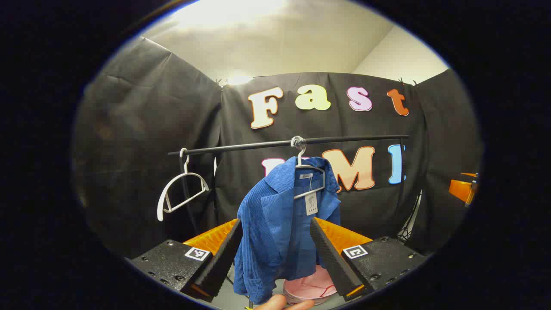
The camera depth at the point at (323, 246) is 0.09 m.
The photo places the point at (204, 213) at a depth of 0.76 m.
Between the point at (258, 88) and the point at (323, 149), the object deeper in the scene is the point at (258, 88).
Measured from the camera, the point at (277, 135) is 0.88 m away.
The point at (327, 136) is at a depth of 0.80 m.
The distance between the lens and the point at (374, 143) is 0.70 m.
